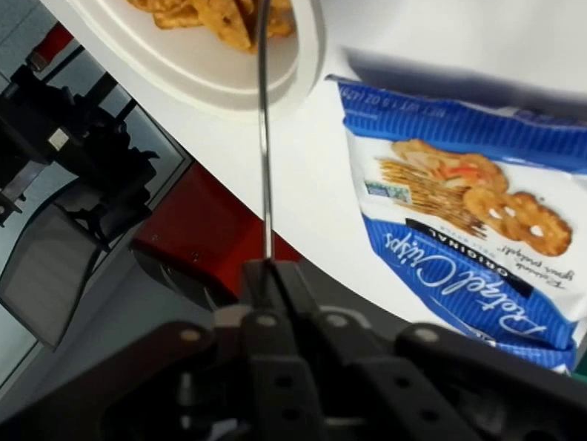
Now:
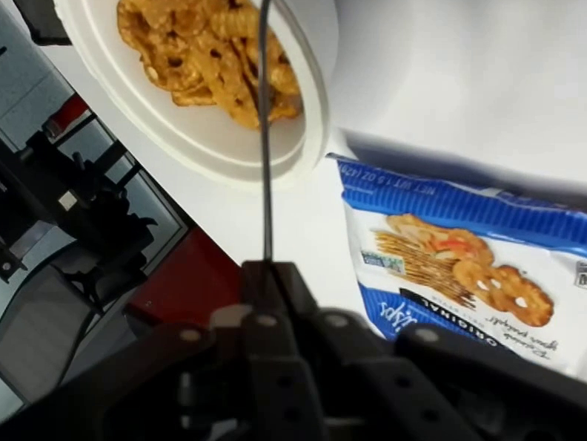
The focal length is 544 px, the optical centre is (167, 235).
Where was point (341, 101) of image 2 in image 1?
[339, 15]
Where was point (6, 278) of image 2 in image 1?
[1, 222]
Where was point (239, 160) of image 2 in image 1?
[230, 88]
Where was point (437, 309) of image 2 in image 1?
[445, 240]
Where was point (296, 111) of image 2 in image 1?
[290, 28]
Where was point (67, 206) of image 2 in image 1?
[57, 144]
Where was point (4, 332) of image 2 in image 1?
[13, 272]
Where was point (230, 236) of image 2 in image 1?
[230, 171]
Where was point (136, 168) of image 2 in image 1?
[133, 100]
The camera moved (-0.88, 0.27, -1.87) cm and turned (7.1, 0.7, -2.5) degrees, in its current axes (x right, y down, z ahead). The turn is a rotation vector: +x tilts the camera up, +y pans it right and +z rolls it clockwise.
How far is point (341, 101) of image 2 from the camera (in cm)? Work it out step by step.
Match in image 1: (339, 15)
Lens distortion: small
Corrected for the turn = (339, 15) rotated by (-7.1, -0.7, 2.5) degrees = (333, 98)
Shift in x = 333 - 341 = -8 px, too small to triangulate
Estimated depth ≈ 27.7 cm
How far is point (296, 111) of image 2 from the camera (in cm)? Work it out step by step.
Match in image 1: (290, 28)
Lens distortion: small
Corrected for the turn = (290, 28) rotated by (-7.1, -0.7, 2.5) degrees = (286, 108)
Shift in x = 286 - 296 = -10 px
Pixels from centre = 286 - 167 = 119 px
Depth = (focal length · move right - pixels from centre · move ahead) / shift = (544 · (-0.88) - 119 · (-1.87)) / (-10) = (-478.72 - (-222.53)) / (-10) = -256.19 / (-10) = 25.6 cm
